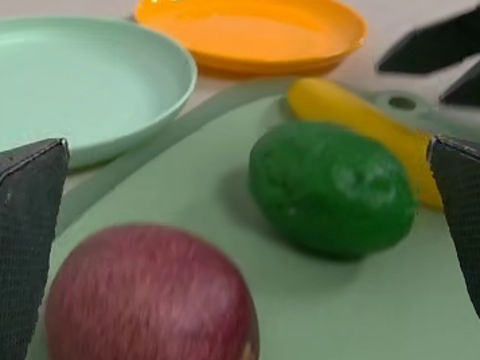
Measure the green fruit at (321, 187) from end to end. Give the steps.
Actual size: about 6.8 cm
Opposite edges: (250, 164), (413, 218)
Apparent size = sqrt((413 - 250)^2 + (218 - 164)^2) = 172 px
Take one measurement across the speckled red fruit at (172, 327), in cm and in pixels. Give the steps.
Actual size: about 6.0 cm
Opposite edges: (46, 327), (257, 327)
Apparent size = 257 - 46 = 211 px
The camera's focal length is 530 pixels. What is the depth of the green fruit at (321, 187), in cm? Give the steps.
Distance = focal length * actual size / apparent size = 530 * 6.8 / 172 = 21.0 cm
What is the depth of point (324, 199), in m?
0.204
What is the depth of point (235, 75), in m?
0.382
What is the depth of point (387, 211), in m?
0.203
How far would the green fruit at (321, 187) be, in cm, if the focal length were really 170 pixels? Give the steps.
Distance = focal length * actual size / apparent size = 170 * 6.8 / 172 = 6.7 cm
